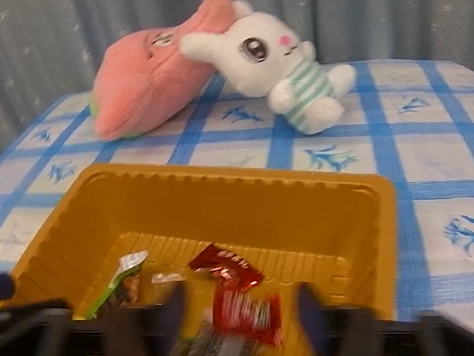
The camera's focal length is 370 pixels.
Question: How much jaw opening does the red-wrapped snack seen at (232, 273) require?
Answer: 27 mm or so.

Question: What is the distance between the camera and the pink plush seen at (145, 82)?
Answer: 413 mm.

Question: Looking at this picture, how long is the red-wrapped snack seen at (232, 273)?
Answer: Somewhere around 51 mm.

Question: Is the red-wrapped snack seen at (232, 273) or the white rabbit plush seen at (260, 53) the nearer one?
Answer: It looks like the red-wrapped snack is nearer.

